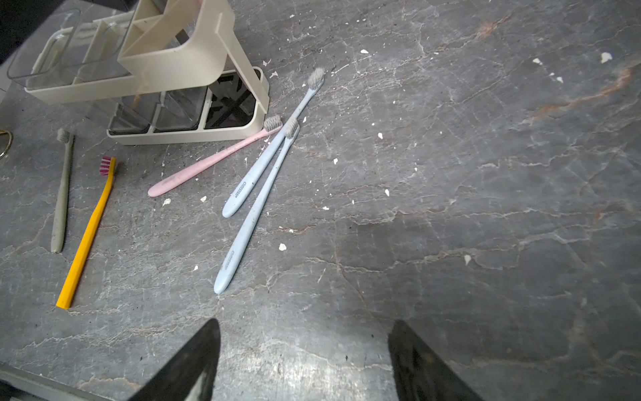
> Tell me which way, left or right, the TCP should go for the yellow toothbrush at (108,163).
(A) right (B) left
(B)
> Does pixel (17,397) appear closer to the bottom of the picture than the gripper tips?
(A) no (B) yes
(B)
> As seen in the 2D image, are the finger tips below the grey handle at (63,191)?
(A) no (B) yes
(B)
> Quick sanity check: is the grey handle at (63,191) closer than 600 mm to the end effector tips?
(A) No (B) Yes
(B)
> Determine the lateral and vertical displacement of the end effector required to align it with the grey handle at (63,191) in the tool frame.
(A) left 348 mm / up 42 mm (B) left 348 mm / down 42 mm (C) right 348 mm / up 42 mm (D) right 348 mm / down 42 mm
(B)
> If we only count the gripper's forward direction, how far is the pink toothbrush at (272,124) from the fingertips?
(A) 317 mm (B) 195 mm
(B)
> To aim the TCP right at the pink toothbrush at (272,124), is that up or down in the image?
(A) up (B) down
(A)
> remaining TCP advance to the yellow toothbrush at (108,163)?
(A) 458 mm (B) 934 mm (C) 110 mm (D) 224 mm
(D)
